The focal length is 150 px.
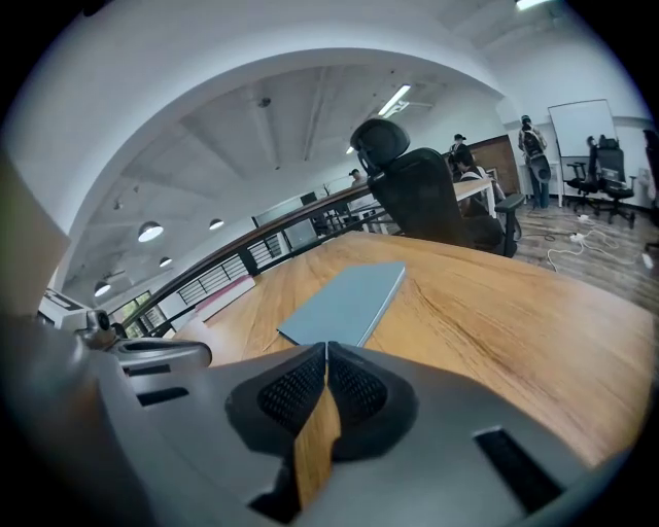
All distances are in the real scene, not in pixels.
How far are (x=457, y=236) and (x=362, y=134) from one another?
0.518m

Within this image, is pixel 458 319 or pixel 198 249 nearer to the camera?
pixel 458 319

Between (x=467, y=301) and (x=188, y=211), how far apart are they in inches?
255.62

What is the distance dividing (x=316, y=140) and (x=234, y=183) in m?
2.949

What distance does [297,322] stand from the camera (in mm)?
247

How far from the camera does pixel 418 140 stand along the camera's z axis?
3.249 metres

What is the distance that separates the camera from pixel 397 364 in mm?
68

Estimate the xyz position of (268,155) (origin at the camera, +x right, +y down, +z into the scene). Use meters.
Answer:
(-1.808, -3.347, 3.924)

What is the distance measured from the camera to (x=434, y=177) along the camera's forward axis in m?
0.380

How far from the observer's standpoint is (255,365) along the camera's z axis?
0.067 meters

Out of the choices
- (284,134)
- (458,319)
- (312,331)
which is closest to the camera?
(458,319)

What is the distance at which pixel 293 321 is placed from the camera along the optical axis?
25.3 cm

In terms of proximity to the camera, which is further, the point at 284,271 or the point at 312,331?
the point at 284,271

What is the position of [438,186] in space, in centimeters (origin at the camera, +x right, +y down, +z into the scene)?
(34.1, -25.0, 39.3)

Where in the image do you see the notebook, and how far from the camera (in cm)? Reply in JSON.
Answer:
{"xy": [348, 302], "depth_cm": 24.3}

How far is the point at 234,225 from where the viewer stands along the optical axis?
541.0cm

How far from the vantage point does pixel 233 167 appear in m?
3.671

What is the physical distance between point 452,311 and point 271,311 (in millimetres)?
354
